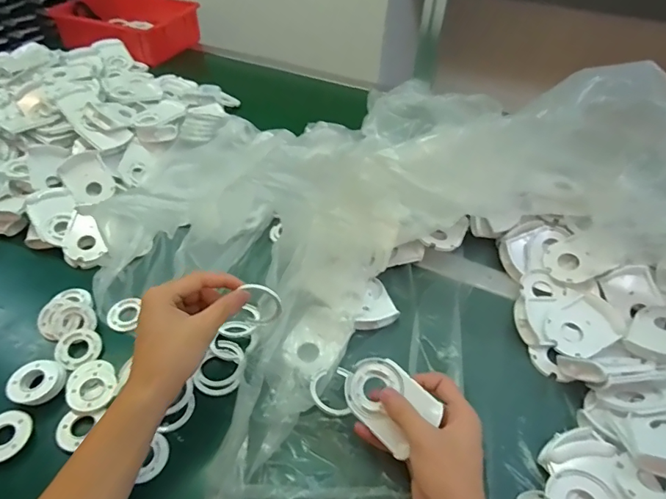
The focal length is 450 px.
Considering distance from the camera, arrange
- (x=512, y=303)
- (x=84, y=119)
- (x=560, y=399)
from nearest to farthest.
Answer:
(x=560, y=399)
(x=512, y=303)
(x=84, y=119)

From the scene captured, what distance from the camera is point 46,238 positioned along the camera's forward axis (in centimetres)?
56.3

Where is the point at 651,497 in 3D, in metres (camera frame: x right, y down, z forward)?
(0.234, 0.183, 0.339)

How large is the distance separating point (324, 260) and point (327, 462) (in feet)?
0.69

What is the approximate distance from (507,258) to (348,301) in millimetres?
221

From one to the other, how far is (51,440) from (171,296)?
17.8 centimetres

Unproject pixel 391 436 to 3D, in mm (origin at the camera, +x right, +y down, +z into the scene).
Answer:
(49, 159, 381)

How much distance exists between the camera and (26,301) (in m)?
0.52

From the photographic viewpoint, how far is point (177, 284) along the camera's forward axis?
1.262 feet

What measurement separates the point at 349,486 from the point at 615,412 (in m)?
0.25

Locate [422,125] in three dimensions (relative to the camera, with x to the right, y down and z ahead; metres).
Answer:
(0.122, -0.170, 0.617)

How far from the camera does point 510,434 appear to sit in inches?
17.11

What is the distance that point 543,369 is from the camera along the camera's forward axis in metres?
0.48

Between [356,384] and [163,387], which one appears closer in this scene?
[163,387]

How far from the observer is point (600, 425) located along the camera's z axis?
42.4cm

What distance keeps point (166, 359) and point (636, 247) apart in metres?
0.53

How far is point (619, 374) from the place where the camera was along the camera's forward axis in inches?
17.33

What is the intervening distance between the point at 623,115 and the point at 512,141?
12.7 cm

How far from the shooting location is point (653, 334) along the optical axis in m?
0.50

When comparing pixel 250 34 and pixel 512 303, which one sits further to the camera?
pixel 250 34

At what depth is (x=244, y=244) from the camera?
1.924 feet

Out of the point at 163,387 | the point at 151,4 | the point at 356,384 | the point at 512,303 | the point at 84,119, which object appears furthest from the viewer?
the point at 151,4

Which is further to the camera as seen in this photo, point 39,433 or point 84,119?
point 84,119
